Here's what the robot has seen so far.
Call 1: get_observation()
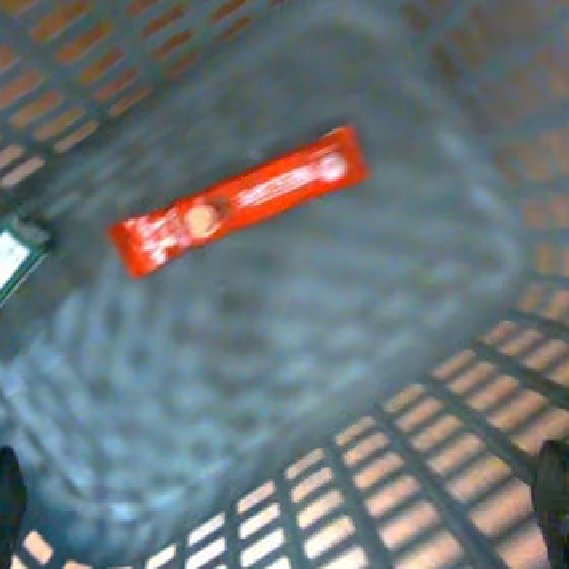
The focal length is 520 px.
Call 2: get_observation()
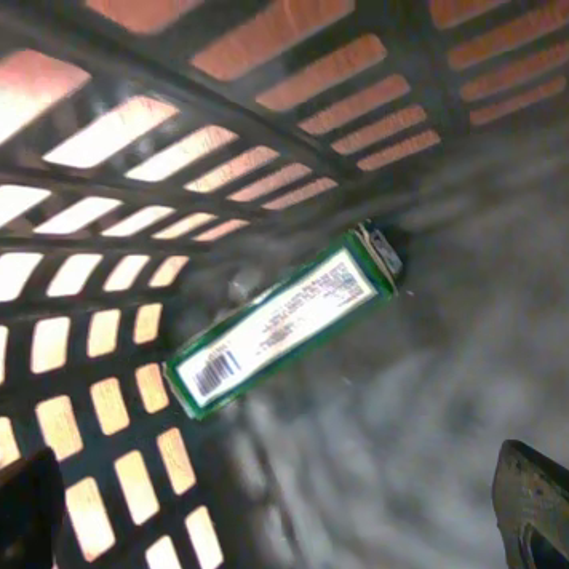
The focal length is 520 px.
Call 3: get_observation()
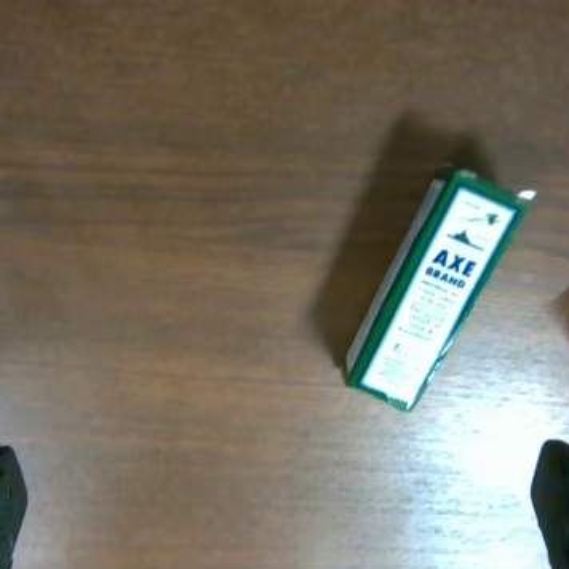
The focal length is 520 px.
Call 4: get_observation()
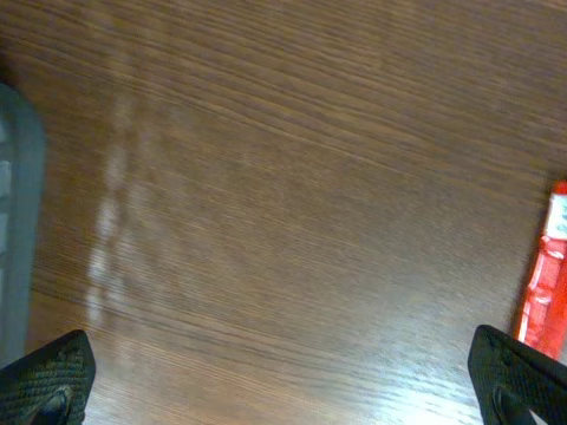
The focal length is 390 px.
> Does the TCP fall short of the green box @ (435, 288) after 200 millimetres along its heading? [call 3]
nope
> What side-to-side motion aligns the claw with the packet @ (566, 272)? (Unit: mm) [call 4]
About 174 millimetres right, I think.
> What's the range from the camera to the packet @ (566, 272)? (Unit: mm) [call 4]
Roughly 234 millimetres.
